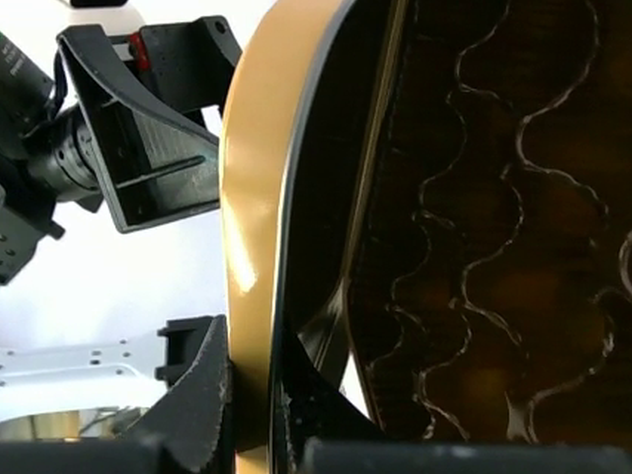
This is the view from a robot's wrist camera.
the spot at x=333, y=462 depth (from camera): 3.8 cm
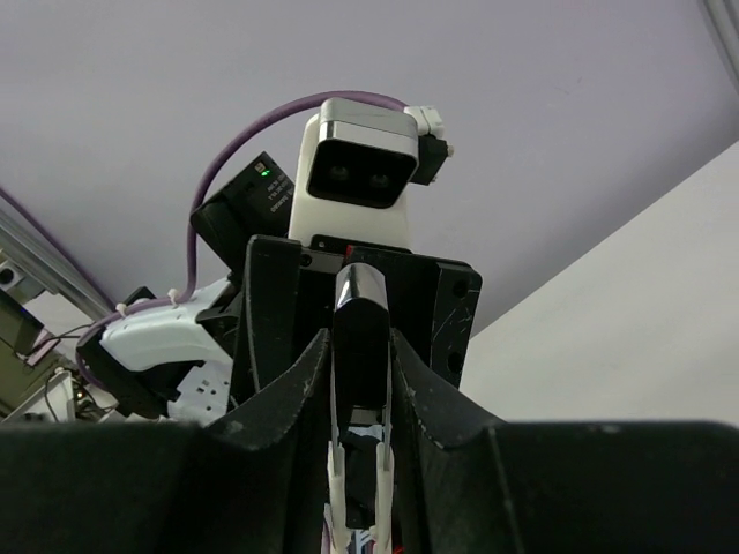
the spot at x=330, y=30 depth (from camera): 63.5 cm
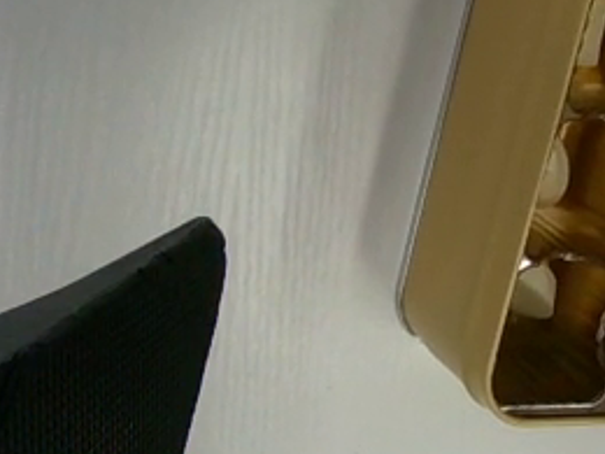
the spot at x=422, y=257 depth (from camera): 28.8 cm
